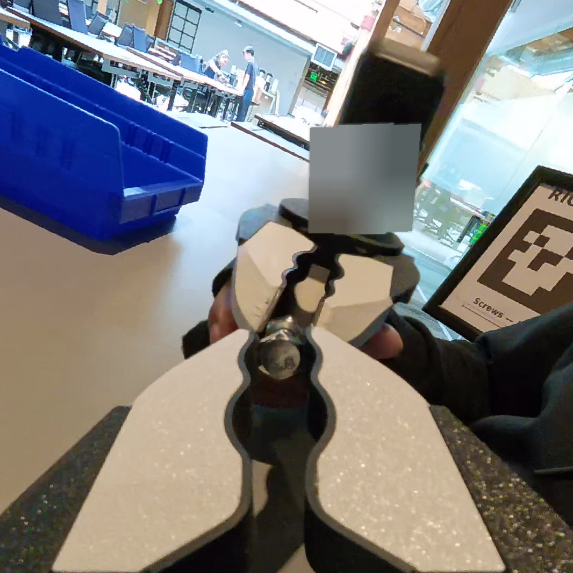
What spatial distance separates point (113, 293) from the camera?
0.347 meters

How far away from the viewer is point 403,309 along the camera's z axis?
9.595 ft

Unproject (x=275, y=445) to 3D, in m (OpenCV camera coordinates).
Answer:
(-0.008, 0.100, 0.257)

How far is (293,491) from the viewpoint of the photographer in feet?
0.743

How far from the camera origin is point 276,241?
20.3 centimetres

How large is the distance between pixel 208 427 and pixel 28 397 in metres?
0.175

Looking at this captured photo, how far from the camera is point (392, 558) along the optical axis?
0.193 feet

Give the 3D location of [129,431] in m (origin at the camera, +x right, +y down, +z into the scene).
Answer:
(-0.032, 0.030, 0.084)

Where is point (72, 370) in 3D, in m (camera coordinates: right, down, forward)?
(-0.125, 0.050, 0.246)

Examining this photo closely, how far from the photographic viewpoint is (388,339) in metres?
0.245

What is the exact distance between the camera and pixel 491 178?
4179 mm

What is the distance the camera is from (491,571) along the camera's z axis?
5.8cm

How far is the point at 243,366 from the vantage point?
108 mm
